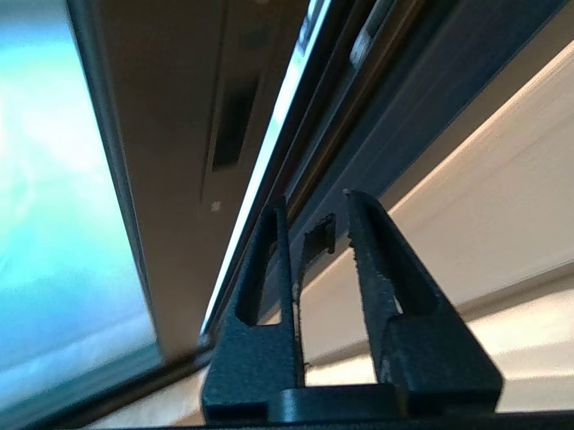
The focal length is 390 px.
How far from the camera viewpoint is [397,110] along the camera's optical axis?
24.5 centimetres

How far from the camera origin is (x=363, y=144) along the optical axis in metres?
0.282

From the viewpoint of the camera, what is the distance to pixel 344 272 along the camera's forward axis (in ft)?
1.385

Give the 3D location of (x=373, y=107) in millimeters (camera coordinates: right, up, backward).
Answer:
(58, 73, -257)

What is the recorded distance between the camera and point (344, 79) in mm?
257

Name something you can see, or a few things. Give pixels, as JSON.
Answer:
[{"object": "glass balcony door", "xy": [173, 150]}]

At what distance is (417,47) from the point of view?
0.212 m

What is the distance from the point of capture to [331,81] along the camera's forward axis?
0.265 meters

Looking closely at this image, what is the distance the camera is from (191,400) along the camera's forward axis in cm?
106.3

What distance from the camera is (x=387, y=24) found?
21.2cm
